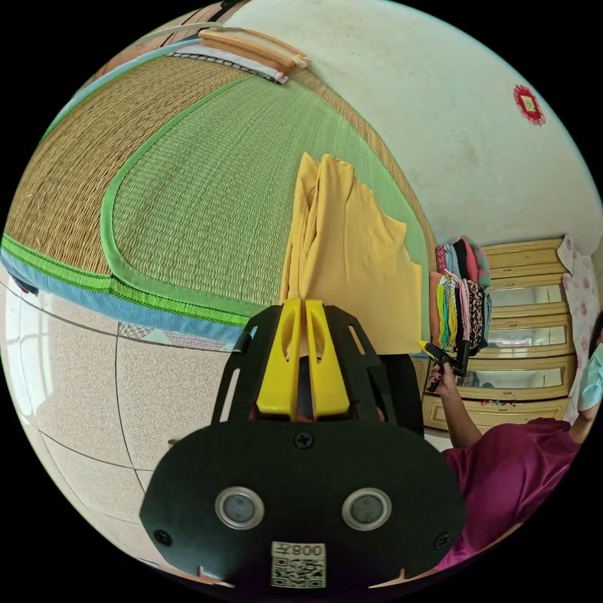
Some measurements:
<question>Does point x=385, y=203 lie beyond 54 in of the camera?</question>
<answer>no</answer>
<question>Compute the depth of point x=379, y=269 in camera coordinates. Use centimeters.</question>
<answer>51.9 cm</answer>
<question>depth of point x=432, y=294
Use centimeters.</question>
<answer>114.9 cm</answer>
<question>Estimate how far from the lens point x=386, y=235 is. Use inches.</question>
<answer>22.2 in</answer>
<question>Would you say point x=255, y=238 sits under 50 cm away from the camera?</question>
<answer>yes</answer>
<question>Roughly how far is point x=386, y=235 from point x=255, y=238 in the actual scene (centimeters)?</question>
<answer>49.7 cm</answer>
